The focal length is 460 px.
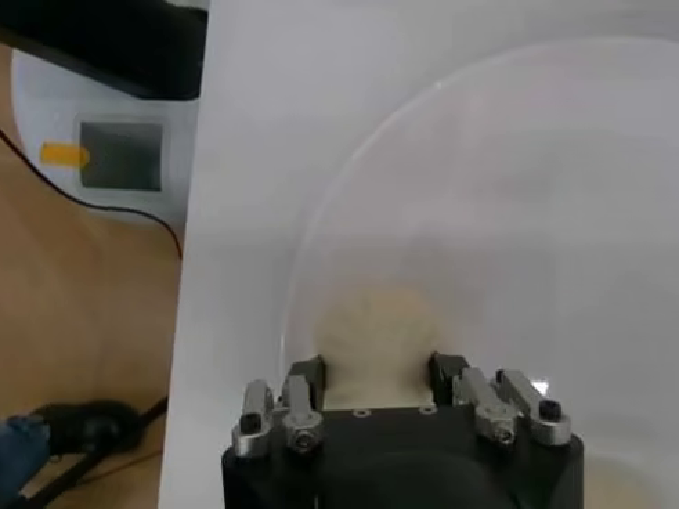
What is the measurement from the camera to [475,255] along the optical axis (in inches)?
9.71

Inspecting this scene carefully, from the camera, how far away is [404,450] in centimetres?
13.8

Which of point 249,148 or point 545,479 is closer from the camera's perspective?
point 545,479

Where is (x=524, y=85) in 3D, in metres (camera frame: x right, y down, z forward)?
(0.097, -0.089, 0.236)

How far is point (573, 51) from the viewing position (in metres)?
0.23

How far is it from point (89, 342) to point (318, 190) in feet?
3.46

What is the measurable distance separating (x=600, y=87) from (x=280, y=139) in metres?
0.18

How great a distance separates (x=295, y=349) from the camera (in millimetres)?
247

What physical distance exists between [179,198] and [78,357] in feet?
1.89

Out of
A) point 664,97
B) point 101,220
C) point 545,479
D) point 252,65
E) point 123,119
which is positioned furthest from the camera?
point 101,220

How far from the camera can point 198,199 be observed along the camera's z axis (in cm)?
27.3

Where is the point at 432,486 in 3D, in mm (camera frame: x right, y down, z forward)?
(25, 63, 121)

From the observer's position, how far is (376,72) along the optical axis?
10.47 inches

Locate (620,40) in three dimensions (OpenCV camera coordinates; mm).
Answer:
(142, -108, 225)

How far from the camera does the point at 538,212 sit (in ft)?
0.80

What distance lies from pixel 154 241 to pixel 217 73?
35.43 inches

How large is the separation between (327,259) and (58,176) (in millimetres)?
795

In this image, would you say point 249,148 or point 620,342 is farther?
point 249,148

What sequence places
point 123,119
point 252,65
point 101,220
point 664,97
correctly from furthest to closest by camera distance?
point 101,220
point 123,119
point 252,65
point 664,97

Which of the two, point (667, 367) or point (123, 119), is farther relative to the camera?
point (123, 119)

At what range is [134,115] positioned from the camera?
818mm

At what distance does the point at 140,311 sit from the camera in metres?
1.09

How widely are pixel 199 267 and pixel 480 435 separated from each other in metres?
0.18
